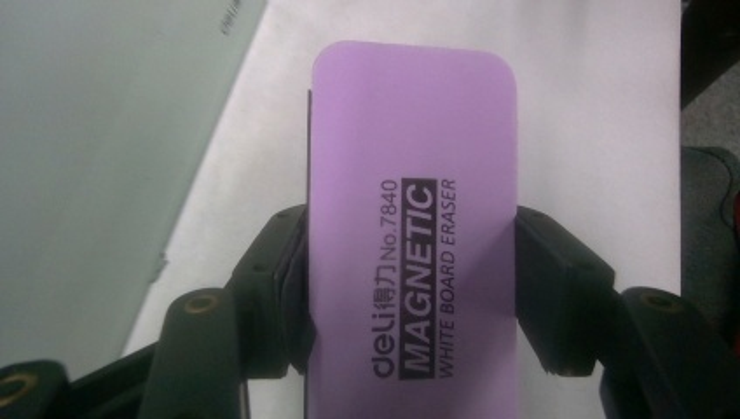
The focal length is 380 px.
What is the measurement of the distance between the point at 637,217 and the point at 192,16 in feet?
0.62

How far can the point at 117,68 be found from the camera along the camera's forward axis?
109 millimetres

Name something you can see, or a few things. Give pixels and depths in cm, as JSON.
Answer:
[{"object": "purple eraser", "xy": [411, 217], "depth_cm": 8.0}]

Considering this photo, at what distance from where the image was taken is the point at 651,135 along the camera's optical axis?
168mm

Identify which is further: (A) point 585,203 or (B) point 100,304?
(A) point 585,203

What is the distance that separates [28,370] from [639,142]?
0.21 meters

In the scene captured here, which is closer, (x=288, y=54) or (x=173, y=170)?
(x=173, y=170)

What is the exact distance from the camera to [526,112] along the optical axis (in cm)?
16.6

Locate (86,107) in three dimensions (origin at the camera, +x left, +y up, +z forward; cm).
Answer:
(7.8, 2.8, 10.3)

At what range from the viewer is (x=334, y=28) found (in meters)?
0.17

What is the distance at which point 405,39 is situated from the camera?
17.2cm

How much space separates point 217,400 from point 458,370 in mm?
50

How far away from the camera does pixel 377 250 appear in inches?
3.10

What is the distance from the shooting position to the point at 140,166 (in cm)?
12.1

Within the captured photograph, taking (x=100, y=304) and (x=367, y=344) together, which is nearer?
(x=367, y=344)

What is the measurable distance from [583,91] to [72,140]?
0.634ft

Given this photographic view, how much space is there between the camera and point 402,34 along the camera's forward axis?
17.3 cm

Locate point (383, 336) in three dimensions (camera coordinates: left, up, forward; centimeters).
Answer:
(-0.3, -2.6, 7.7)
